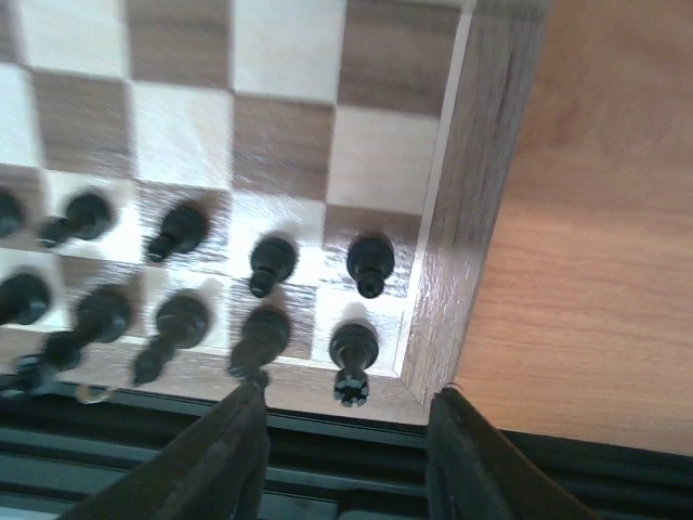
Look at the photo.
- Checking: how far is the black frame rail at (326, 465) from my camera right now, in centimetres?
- Approximately 22 centimetres
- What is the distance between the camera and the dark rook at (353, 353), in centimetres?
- Approximately 14 centimetres
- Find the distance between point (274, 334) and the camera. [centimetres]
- Approximately 14 centimetres
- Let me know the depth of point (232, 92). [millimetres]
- Approximately 123 millimetres
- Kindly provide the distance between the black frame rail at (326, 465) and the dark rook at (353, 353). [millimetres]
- Approximately 106 millimetres
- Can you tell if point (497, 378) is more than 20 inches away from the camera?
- No
